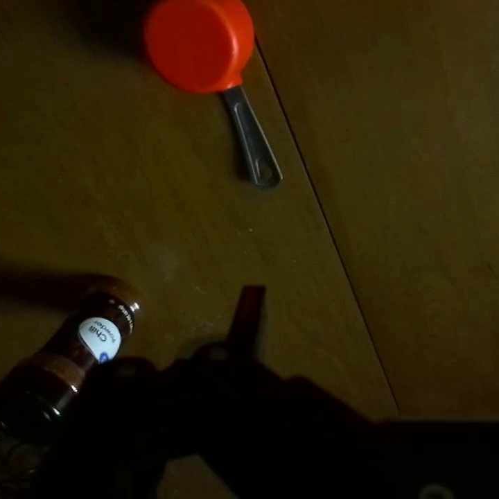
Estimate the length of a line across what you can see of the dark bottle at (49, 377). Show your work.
True size ≈ 12.4 cm
Edge pixels: (7, 432), (123, 283)
Size in the image = √((123 − 7)² + (432 − 283)²) = 189 px
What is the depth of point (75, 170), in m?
0.348
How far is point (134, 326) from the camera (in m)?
0.405
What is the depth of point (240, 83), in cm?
29.1
